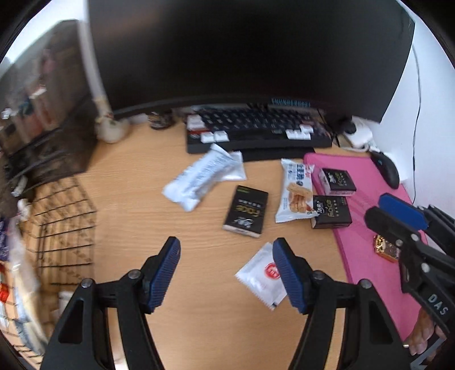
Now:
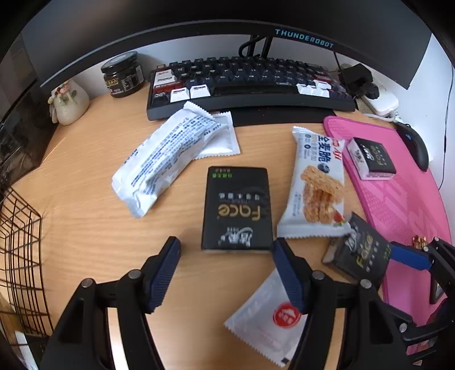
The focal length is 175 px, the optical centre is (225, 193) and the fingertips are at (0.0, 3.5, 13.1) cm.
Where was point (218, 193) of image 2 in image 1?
[238, 199]
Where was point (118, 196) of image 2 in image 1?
[170, 200]
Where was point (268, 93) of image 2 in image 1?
[267, 139]
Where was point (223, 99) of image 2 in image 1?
[236, 143]
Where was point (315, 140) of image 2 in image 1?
[294, 167]
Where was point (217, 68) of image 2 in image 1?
[232, 118]
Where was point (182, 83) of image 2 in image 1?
[209, 128]
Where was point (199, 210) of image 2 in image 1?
[224, 210]
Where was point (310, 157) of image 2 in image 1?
[291, 178]
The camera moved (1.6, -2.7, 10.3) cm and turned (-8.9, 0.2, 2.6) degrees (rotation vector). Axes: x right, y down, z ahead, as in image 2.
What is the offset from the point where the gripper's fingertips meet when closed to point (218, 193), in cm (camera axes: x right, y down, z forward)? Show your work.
Match in image 1: (238, 199)
Lens distortion: small
Without the rotation = (238, 199) rotated by (8.9, -0.2, -2.6) degrees = (237, 171)
Disparity in y = 171 − 193 = -22 px
Pixels from centre = 171 − 193 = -22 px
Depth = (focal length × move down − pixels from centre × move ahead) / disparity = (175 × (-2.7) − (-22) × 10.3) / (-22) = (-472.5 − (-226.6)) / (-22) = -245.9 / (-22) = 11.2 cm
Right of the camera = (x − centre x) × depth / focal length = (218 − 225) × 11.2 / 175 = -0.4 cm
Down from the camera = (y − centre y) × depth / focal length = (193 − 193) × 11.2 / 175 = 0.0 cm
Offset = (right, down, depth) − fingertips = (-0.4, 0.0, 11.2) − (0.0, 3.5, 13.1) = (-0.4, -3.5, -1.9) cm
Is that point where the fingertips would close? no
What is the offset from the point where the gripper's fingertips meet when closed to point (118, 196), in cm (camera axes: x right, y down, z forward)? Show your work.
Match in image 1: (170, 200)
Lens distortion: too large to triangulate
Depth by eye ≈ 14.1 cm
Right of the camera ≈ -9.9 cm
Down from the camera ≈ 0.3 cm
Offset = (right, down, depth) − fingertips = (-9.9, 0.3, 14.1) − (0.0, 3.5, 13.1) = (-9.9, -3.2, 1.0) cm
Is that point where the fingertips would close? no
